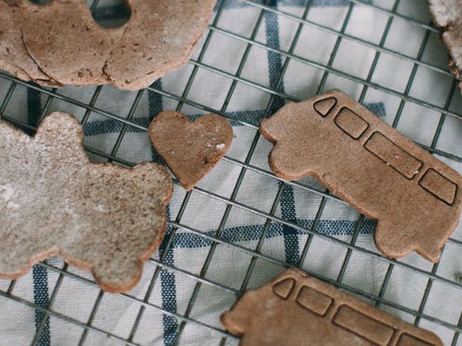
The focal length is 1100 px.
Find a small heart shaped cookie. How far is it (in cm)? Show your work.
Location: (189, 144)
Opposite edges: (150, 137), (227, 149)
Size in pixels = sqrt((227 - 150)**2 + (149 - 137)**2) = 78 px
Actual size ~ 3.0 cm
Distance = focal length * actual size / size in pixels = 1100 * 3.0 / 78 = 42.3 cm
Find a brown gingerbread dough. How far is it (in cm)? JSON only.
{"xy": [68, 16], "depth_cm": 42.5}
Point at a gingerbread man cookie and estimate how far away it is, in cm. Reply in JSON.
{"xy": [44, 197], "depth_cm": 40.3}
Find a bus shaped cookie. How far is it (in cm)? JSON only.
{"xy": [336, 340], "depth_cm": 39.7}
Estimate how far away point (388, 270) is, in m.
0.414
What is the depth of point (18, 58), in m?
0.420
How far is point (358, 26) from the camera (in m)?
0.450
